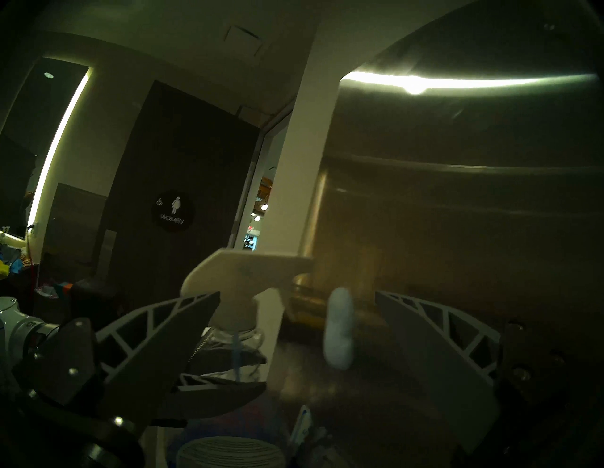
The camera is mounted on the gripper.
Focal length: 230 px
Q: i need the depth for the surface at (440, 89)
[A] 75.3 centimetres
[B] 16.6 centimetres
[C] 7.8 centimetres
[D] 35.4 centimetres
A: [B]
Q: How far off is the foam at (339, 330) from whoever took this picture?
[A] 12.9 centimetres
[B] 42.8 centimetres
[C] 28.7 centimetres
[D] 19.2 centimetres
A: [D]
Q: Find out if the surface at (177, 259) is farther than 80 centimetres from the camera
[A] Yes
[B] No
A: [A]
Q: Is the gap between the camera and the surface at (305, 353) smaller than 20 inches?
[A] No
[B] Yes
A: [B]
